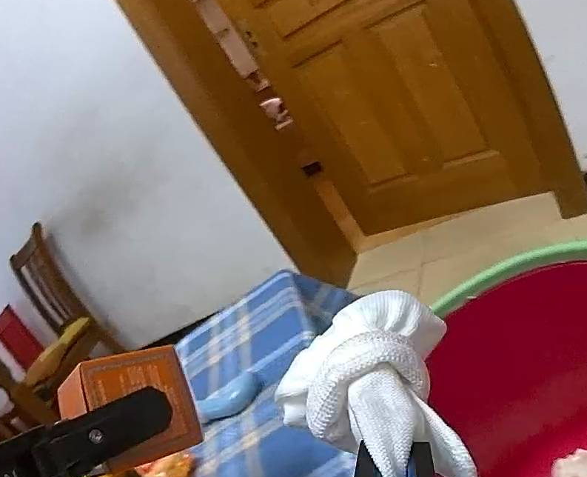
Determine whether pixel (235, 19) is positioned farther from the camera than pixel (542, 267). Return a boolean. true
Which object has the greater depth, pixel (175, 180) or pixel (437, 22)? pixel (175, 180)
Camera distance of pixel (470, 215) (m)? 1.55
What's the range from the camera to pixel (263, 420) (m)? 0.30
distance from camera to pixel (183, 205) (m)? 1.63
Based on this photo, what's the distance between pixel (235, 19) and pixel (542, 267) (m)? 1.61
